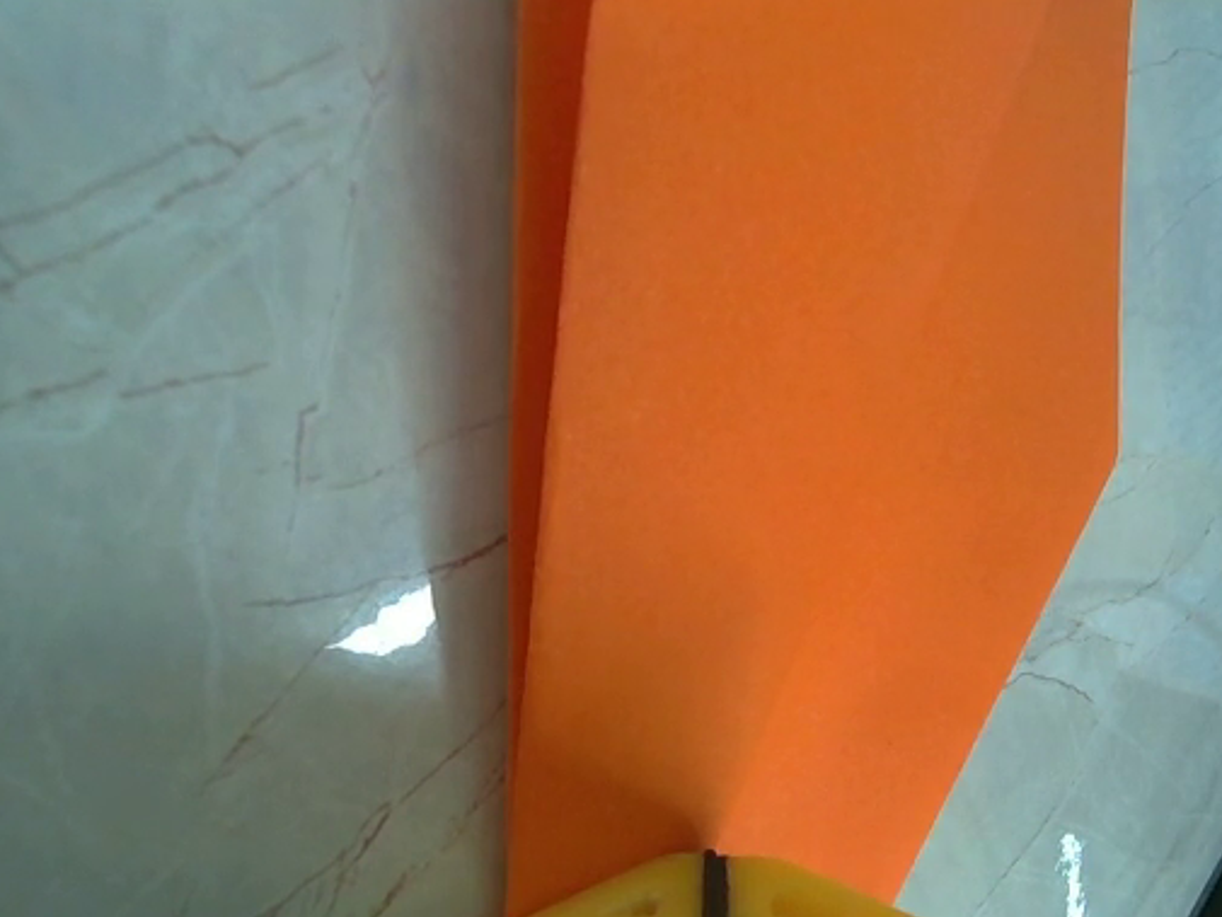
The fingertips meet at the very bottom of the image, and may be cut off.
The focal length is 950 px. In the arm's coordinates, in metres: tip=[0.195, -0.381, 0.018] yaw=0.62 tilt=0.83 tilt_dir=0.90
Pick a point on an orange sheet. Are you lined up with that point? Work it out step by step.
Orange sheet: at (814, 410)
Spot straight below the gripper: (689, 897)
Error right in the picture ≈ 0.011 m
Error up in the picture ≈ 0.047 m
Picture right, in the arm's axes = (cos(yaw), sin(yaw)) = (cos(0.62), sin(0.62)) = (0.814, 0.581)
Picture up, in the arm's axes = (-sin(yaw), cos(yaw)) = (-0.581, 0.814)
Move = error right × picture right + error up × picture up = 0.011 × (0.814, 0.581) + 0.047 × (-0.581, 0.814) = (-0.018, 0.045) m
Goal = tip + move = (0.195, -0.381) + (-0.018, 0.045) = (0.177, -0.336) m
Length of the move = √((-0.018)² + 0.045²) = 0.048 m
Lined up (within 0.02 m)? 0.048 ≥ 0.02, so no
